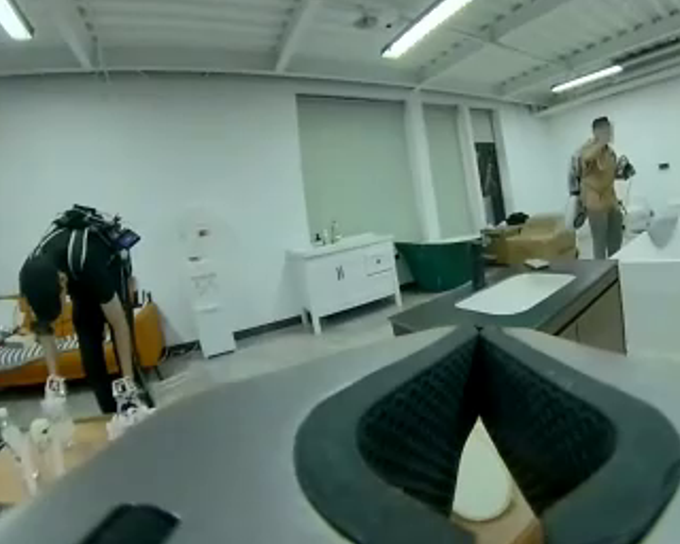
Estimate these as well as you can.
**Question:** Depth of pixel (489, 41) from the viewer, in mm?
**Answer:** roughly 2436 millimetres

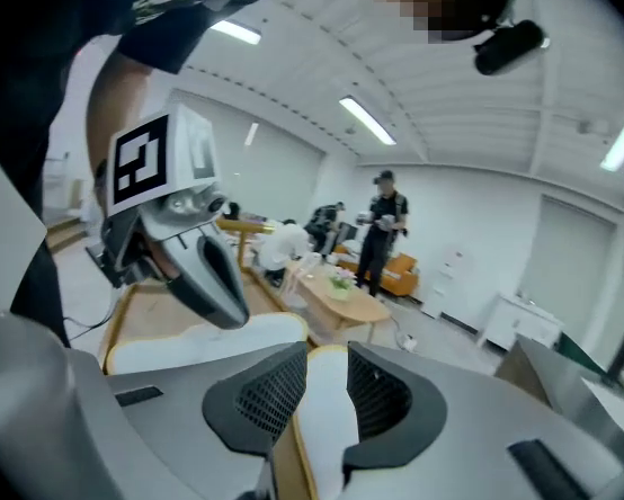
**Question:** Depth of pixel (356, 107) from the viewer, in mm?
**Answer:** roughly 1862 millimetres

